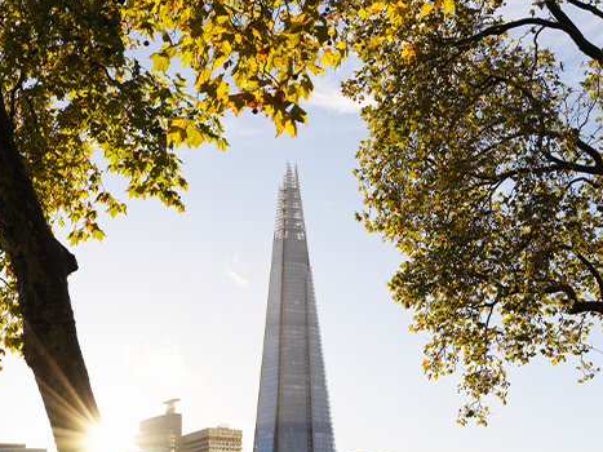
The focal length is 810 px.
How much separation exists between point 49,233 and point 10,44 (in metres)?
4.27

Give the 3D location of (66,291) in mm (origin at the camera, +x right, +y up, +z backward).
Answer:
(-1956, -543, -6761)

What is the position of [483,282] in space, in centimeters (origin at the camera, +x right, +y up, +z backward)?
(319, -98, -1420)

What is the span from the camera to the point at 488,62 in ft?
46.3

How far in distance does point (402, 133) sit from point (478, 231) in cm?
214

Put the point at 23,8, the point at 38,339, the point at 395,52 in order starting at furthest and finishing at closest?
the point at 395,52
the point at 23,8
the point at 38,339

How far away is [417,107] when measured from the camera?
1355cm

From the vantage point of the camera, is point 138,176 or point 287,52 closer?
point 287,52

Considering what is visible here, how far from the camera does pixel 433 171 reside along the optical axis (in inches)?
559

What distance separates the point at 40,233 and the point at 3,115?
3.93ft

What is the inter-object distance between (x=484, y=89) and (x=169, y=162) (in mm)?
5593

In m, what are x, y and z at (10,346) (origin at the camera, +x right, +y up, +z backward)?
(-4.44, -1.84, -12.39)

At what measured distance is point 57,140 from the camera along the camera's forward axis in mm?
13123

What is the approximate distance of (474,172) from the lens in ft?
45.6

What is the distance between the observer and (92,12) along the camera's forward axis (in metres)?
10.4

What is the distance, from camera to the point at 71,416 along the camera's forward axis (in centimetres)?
652

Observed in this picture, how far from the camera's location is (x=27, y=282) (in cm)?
668

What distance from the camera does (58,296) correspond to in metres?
6.64

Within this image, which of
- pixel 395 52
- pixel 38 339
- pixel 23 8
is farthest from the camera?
pixel 395 52

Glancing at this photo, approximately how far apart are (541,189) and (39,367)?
31.1 feet

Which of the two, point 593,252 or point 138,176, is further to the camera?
point 593,252

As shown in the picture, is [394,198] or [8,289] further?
[394,198]

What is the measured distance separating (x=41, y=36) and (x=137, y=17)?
9.97 feet
